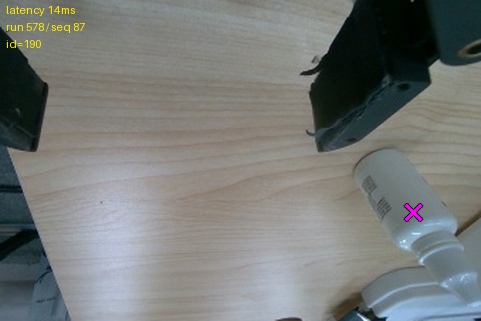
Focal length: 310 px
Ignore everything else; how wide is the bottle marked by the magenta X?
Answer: 29 mm
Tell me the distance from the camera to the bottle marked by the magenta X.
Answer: 152 mm
